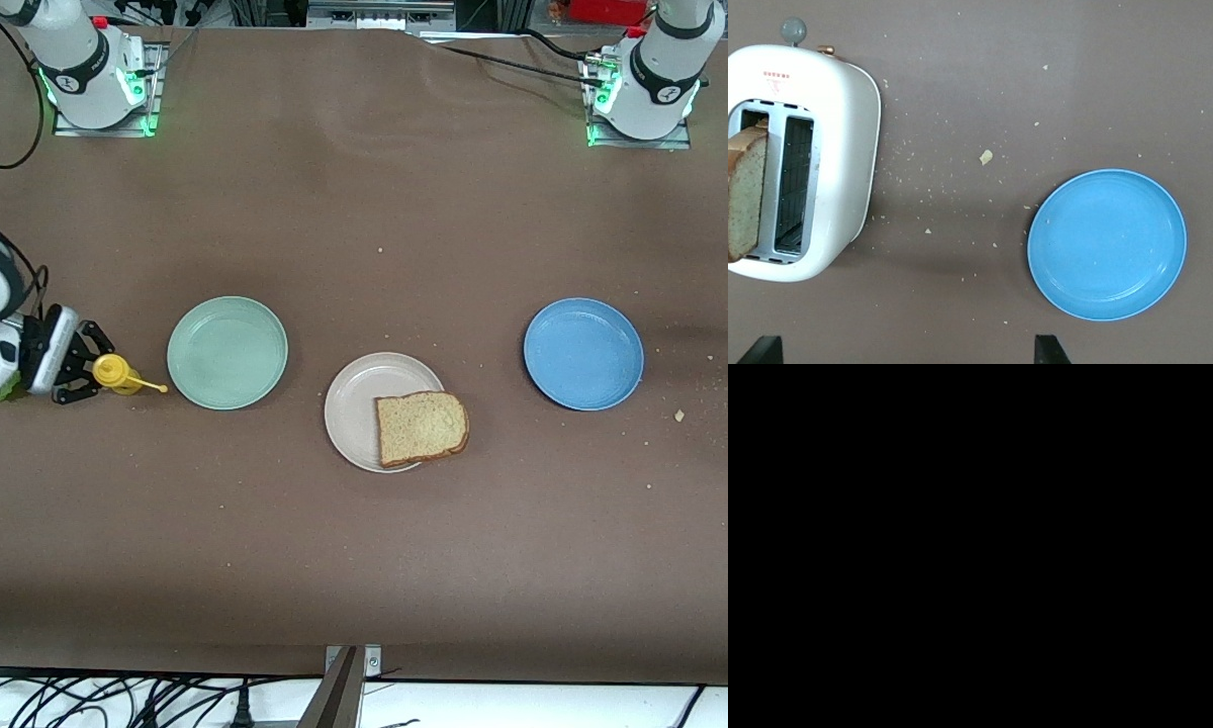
<question>How long would a straight line from the surface at column 1081, row 297 to the toaster at column 829, row 135 be? Answer in cm. Reply in plain English.</question>
<answer>The distance from the surface at column 1081, row 297 to the toaster at column 829, row 135 is 38.8 cm.</answer>
<question>How far is the surface at column 969, row 307 beyond the toaster at column 829, row 135 as seen from the camera? Answer in cm. Reply in plain English.</question>
<answer>In this image, the surface at column 969, row 307 is behind the toaster at column 829, row 135 by roughly 20.0 cm.</answer>
<question>which is nearer, the surface at column 829, row 115 or the surface at column 878, row 351
Reply in plain English.</question>
<answer>Between the surface at column 829, row 115 and the surface at column 878, row 351, the one more in the foreground is the surface at column 829, row 115.</answer>
<question>How far back from the lens is the surface at column 793, row 120? Answer in cm. Reply in plain English.</question>
<answer>The camera is separated from the surface at column 793, row 120 by 38.6 cm.</answer>
<question>I need to know: is the surface at column 1081, row 297 over 20 cm from the camera?</question>
<answer>yes</answer>
<question>For this image, determine the depth of the surface at column 1044, row 16. Answer in cm. Reply in plain English.</question>
<answer>Relative to the camera, the surface at column 1044, row 16 sits at a depth of 51.9 cm.</answer>
<question>Check whether the distance from the camera to the surface at column 1008, row 182 is below 30 cm.</question>
<answer>no</answer>
